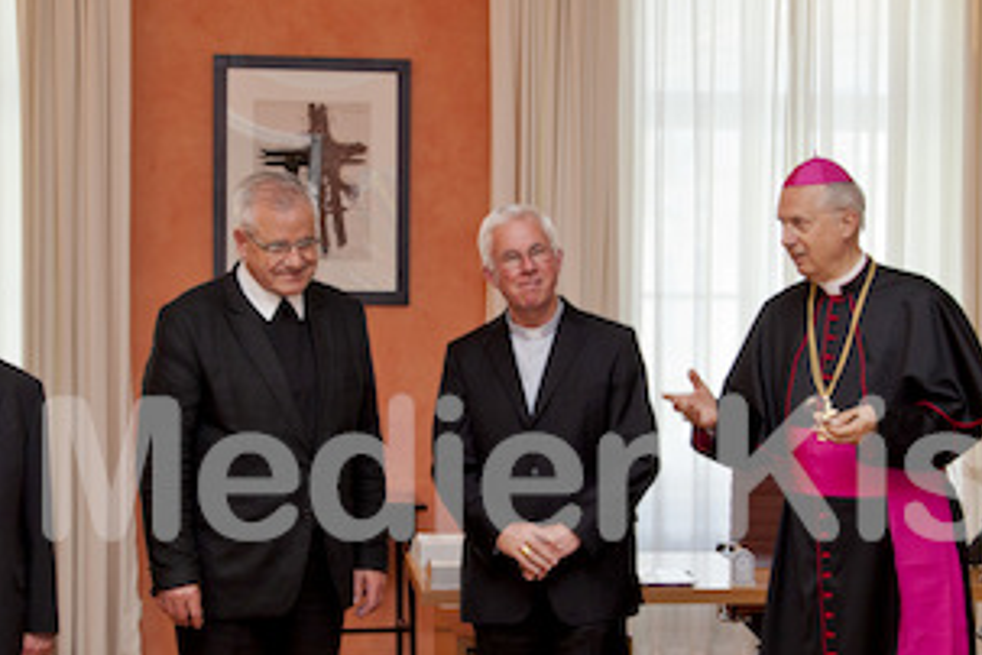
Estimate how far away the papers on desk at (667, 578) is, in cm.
565.6
